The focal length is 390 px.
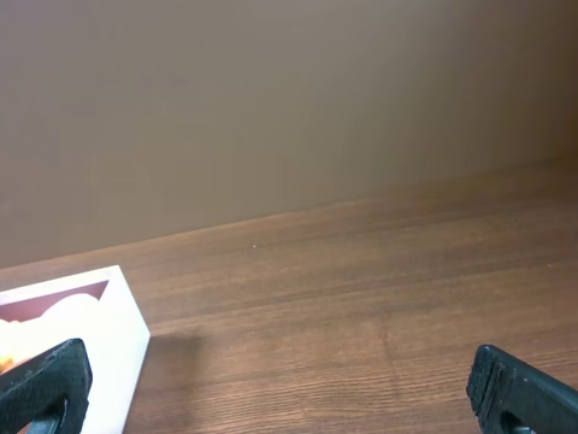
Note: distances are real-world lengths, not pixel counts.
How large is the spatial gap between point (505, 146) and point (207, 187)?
0.469 meters

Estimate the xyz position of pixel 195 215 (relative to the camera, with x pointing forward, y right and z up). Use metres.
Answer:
(0.632, -0.151, 0.003)

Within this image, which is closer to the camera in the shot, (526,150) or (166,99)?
(166,99)

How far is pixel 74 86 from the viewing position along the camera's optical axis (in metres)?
0.532

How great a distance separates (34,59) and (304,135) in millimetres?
380

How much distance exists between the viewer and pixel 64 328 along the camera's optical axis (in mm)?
336

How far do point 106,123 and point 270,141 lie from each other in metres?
0.237

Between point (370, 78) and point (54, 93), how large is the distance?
44.1cm

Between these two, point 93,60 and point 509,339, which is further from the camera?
point 93,60

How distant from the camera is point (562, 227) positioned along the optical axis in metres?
0.453

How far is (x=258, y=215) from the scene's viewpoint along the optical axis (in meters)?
0.638

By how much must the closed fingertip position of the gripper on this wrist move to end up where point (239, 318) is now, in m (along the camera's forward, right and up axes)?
(0.322, -0.052, -0.074)

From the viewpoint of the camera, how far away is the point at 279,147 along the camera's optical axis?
589 mm

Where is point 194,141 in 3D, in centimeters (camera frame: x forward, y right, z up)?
(57.8, -14.0, 11.2)

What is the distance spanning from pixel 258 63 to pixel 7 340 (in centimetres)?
42.5

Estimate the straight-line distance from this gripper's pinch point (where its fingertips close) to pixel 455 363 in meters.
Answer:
0.269

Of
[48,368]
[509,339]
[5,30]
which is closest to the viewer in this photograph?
[48,368]

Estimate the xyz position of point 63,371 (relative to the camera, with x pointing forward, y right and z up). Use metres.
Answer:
(0.081, -0.047, -0.033)

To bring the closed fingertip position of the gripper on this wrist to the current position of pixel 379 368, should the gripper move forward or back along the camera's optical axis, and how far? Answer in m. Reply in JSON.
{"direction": "forward", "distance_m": 0.228}

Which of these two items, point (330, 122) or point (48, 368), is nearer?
point (48, 368)

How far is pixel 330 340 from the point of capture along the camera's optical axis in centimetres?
36.2

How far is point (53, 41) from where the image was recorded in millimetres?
506

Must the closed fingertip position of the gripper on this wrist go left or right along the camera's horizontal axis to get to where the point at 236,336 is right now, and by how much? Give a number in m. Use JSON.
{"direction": "left", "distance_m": 0.052}

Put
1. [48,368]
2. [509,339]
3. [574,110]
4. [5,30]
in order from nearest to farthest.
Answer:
1. [48,368]
2. [509,339]
3. [5,30]
4. [574,110]

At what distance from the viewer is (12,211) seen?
0.613 meters

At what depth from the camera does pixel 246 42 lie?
0.521 meters

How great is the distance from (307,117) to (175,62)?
198mm
